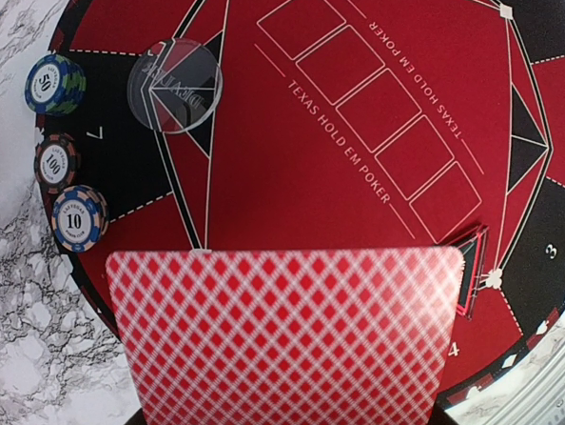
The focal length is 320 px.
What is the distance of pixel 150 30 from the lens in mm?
178

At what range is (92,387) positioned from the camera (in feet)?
0.700

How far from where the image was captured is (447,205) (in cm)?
19.3

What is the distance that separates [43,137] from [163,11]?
0.123m

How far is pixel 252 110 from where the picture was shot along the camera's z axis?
18.6cm

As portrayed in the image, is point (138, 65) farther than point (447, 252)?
Yes

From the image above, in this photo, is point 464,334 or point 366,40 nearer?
point 366,40

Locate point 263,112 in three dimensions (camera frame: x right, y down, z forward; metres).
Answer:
(-0.011, -0.059, 0.186)

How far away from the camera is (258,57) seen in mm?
181

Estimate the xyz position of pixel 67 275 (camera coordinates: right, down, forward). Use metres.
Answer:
(-0.162, 0.046, 0.201)

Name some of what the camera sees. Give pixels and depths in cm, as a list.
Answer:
- red-backed card (280, 350): 5.2 cm

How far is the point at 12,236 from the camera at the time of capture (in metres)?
0.197

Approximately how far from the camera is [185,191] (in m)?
0.192

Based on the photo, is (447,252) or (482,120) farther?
(482,120)

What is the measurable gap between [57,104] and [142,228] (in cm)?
10.0

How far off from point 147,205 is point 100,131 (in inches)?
2.42

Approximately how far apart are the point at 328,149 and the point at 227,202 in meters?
0.068

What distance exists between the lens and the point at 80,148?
18.7 centimetres
